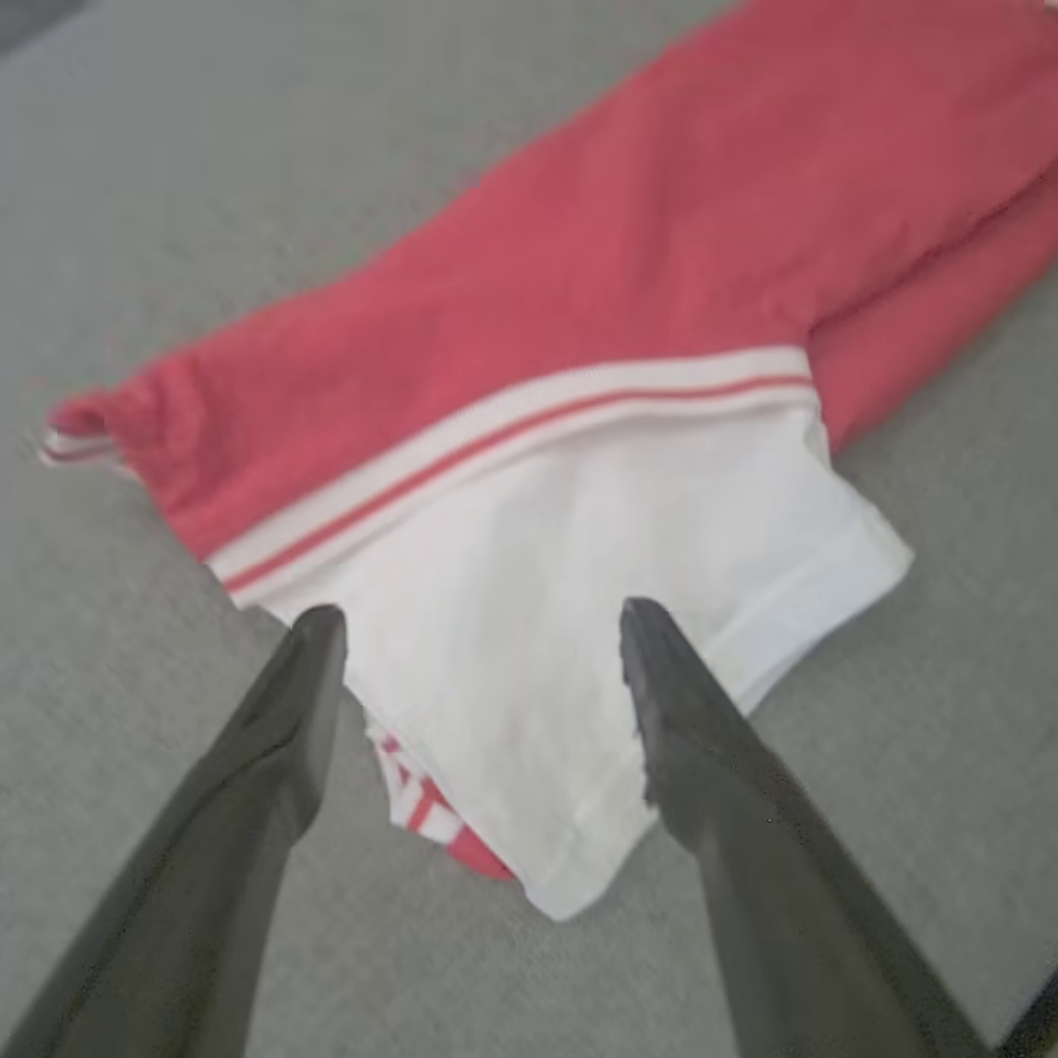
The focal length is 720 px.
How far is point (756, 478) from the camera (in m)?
0.185
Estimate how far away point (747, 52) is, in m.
0.235
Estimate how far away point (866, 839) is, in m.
0.186
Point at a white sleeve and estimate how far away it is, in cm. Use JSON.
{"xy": [570, 531], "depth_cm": 18.5}
